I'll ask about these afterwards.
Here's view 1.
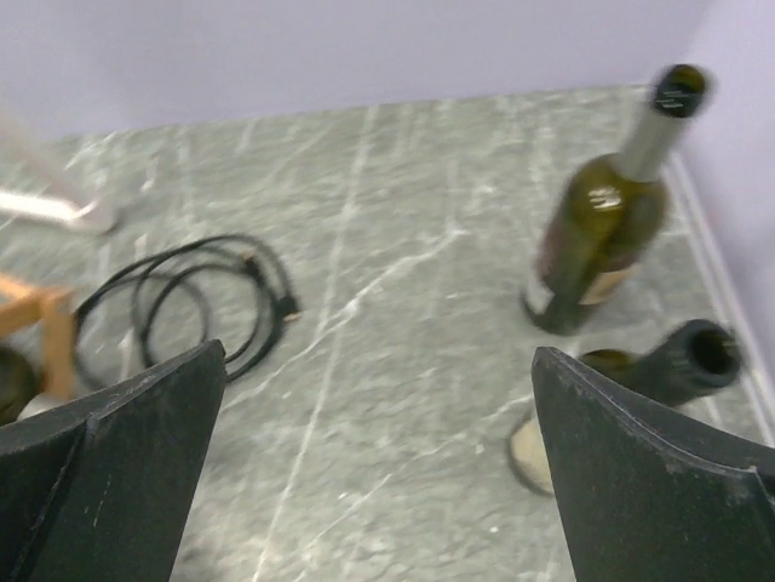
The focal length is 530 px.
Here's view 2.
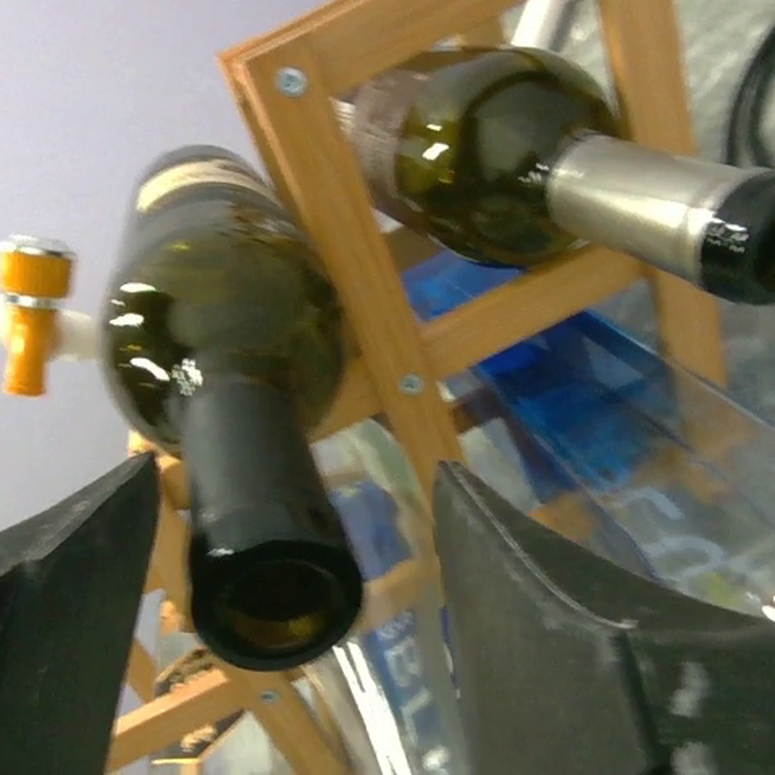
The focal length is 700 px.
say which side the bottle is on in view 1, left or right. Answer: Right
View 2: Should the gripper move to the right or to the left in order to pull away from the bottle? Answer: Right
